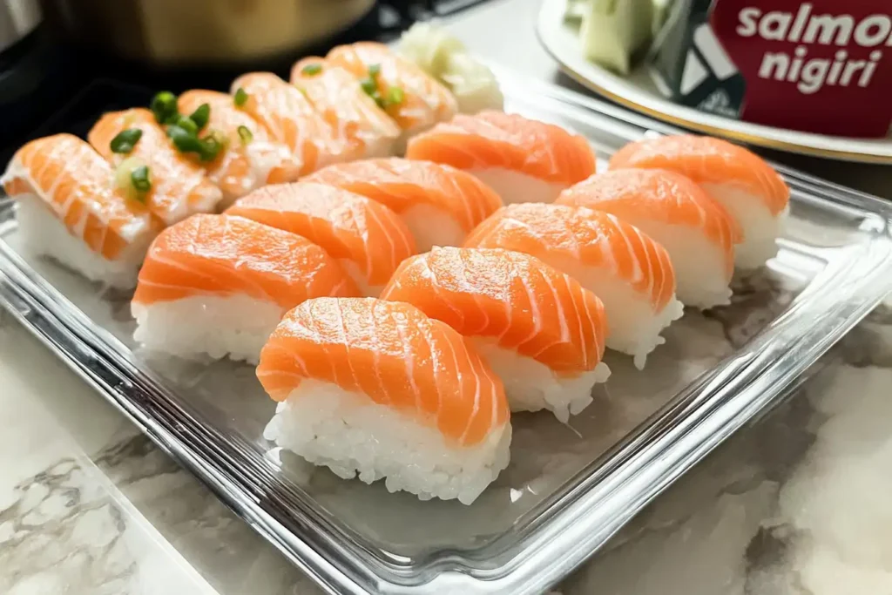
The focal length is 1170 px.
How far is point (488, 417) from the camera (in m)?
0.236
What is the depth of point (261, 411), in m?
0.264
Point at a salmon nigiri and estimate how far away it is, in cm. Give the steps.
Location: (385, 398)
Endpoints: (267, 342), (509, 455)
Apparent size = √((509 - 267)² + (455 - 342)²) = 267 px
Physical size ≈ 5.4 cm
Depth = focal length × physical size / apparent size = 1170 × 5.4 / 267 = 23.7 cm
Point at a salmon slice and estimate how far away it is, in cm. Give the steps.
Location: (387, 364)
Endpoints: (276, 330), (505, 400)
Apparent size = √((505 - 276)² + (400 - 330)²) = 239 px
Physical size ≈ 4.9 cm
Depth = focal length × physical size / apparent size = 1170 × 4.9 / 239 = 24.0 cm
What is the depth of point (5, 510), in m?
0.245
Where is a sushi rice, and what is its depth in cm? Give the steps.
Location: (384, 443)
Endpoints: (275, 413), (496, 476)
Apparent size = √((496 - 275)² + (476 - 413)²) = 230 px
Physical size ≈ 4.7 cm
Depth = focal length × physical size / apparent size = 1170 × 4.7 / 230 = 23.9 cm
